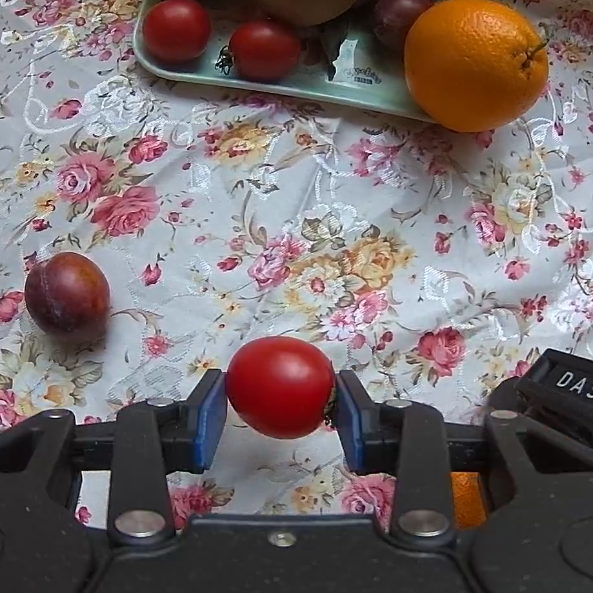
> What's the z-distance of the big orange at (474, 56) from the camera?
6.8 in.
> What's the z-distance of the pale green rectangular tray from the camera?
9.4 in.
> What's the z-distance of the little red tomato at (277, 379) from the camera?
5.3 in.
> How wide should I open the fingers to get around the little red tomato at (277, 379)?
About 1.2 in across.
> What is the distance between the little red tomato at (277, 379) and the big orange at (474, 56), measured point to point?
5.8 in or so.
